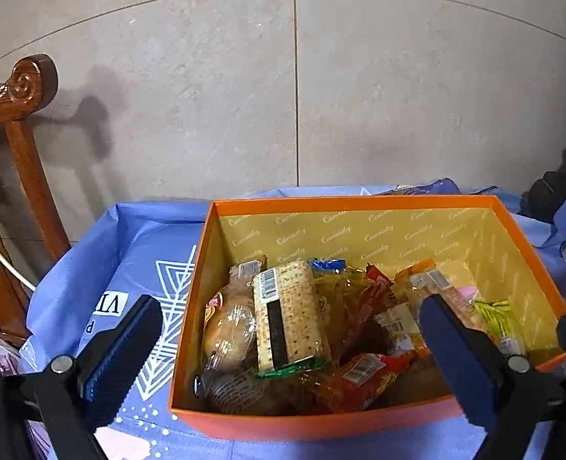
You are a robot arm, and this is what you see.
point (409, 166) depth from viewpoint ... 17.1 inches.
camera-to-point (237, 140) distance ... 16.3 inches.
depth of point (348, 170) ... 17.4 inches.
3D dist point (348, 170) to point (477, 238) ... 8.2 inches.
